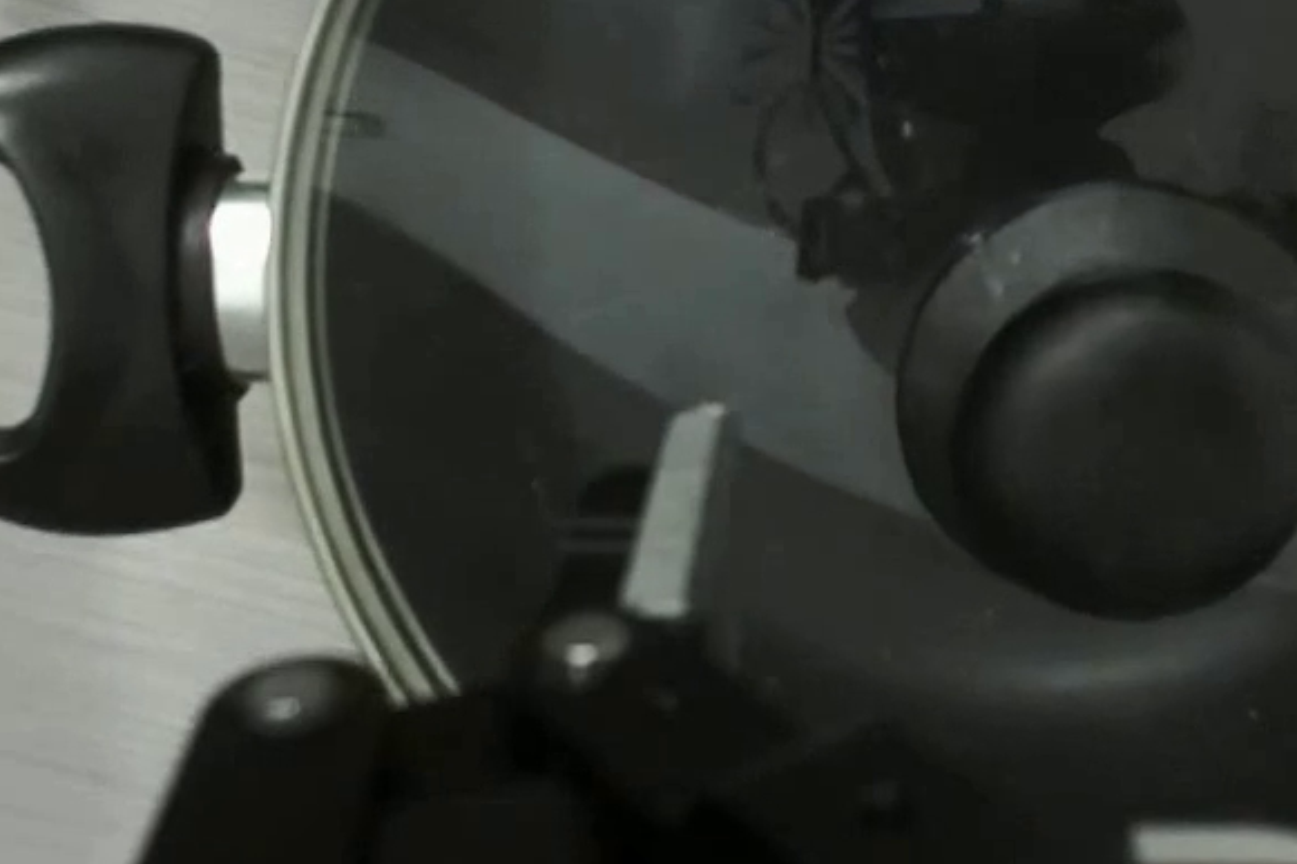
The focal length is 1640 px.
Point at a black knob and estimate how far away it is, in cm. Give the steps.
Location: (1115, 405)
Endpoints: (1028, 586), (1209, 204)
Apparent size = sqrt((1209 - 1028)^2 + (586 - 204)^2) = 423 px
Actual size: about 5.4 cm
Depth = focal length * actual size / apparent size = 1640 * 5.4 / 423 = 20.9 cm
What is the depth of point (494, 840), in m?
0.110
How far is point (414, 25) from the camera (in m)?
0.239
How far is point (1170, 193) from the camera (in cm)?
21.5
